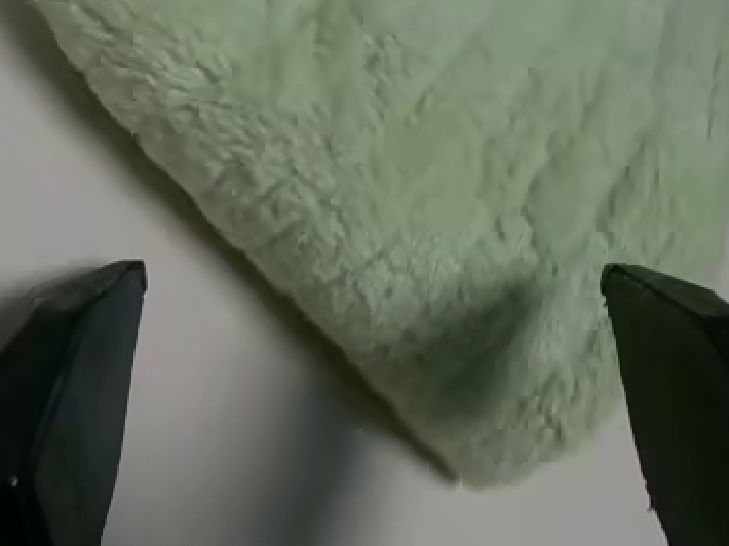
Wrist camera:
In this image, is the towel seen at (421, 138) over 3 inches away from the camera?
yes
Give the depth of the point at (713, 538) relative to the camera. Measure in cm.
Depth: 8.9 centimetres.
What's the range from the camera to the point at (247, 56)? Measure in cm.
Around 13.1 centimetres.
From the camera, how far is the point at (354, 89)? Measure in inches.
Approximately 5.7 inches.
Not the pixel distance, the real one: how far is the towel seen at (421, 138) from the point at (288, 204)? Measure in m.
The distance is about 0.033 metres.
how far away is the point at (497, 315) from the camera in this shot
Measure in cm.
The depth is 15.0 centimetres.
